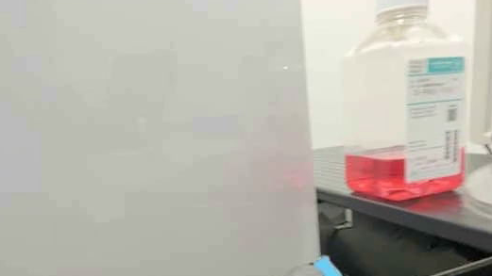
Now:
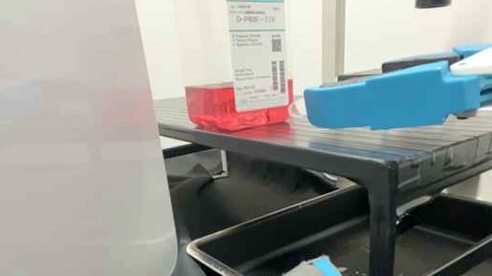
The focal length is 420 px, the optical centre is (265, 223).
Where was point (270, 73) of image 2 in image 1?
[443, 142]
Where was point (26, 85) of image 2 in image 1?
[219, 162]
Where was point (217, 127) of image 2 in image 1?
[379, 197]
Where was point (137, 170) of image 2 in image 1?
[296, 235]
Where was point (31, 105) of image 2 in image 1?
[220, 180]
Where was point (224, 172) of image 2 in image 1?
[348, 223]
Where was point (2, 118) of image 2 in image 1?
[197, 192]
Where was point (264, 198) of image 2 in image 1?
[397, 255]
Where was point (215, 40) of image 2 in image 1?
[389, 113]
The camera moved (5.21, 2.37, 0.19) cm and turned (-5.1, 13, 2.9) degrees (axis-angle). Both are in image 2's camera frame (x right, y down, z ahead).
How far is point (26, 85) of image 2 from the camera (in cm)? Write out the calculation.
In image 1: (219, 162)
Lens distortion: too large to triangulate
Estimated depth ≈ 27.6 cm
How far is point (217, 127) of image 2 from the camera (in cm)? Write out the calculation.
In image 1: (379, 197)
Lens distortion: small
With the camera's turn undone = (379, 197) rotated by (5.1, -13, -2.9) degrees = (279, 157)
Disparity in x = 279 − 217 = 62 px
Pixels from centre = 279 − 265 = 14 px
Depth = (focal length × move right − pixels from centre × move ahead) ÷ disparity = (420 × 5.21 − 14 × 0.19) ÷ 62 = (2188.2 − 2.66) ÷ 62 = 2185.54 ÷ 62 = 35.3 cm
